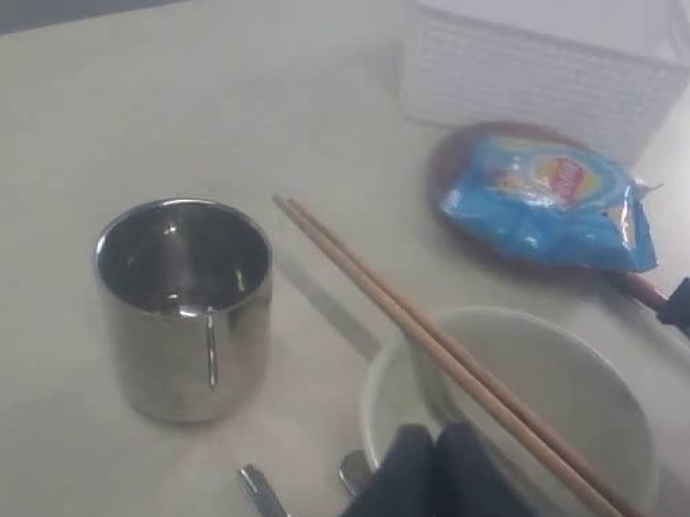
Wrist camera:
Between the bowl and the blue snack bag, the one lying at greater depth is the blue snack bag.
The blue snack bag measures 12.4 centimeters across.
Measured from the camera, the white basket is 50.3 centimeters away.
